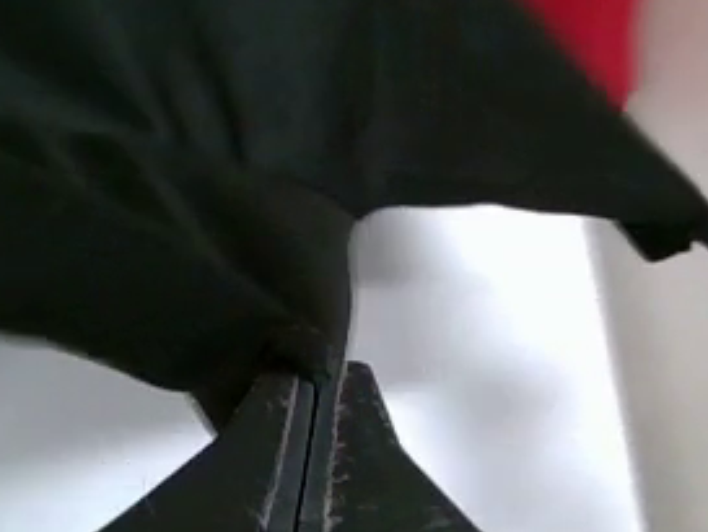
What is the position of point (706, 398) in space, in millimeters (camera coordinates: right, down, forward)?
(304, 114, 875)

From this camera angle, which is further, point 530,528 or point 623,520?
point 623,520

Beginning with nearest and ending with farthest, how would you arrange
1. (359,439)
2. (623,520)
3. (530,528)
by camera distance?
1. (359,439)
2. (530,528)
3. (623,520)

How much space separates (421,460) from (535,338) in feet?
0.599

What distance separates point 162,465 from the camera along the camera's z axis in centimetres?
51.2

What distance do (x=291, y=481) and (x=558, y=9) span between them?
2.353 feet

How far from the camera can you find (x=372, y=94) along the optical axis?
0.437 meters

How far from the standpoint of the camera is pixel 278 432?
11.1 centimetres

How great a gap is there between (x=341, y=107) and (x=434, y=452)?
0.321 meters

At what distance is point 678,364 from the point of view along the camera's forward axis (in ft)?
2.923

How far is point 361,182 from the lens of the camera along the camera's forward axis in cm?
43.4

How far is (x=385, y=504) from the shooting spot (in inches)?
3.55

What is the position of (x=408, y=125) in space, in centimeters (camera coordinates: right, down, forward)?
(2.4, -6.2, 45.0)

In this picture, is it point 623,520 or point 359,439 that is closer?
point 359,439

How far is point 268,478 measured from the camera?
9.7 centimetres

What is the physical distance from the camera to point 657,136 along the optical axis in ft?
3.014

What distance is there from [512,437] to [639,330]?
220mm
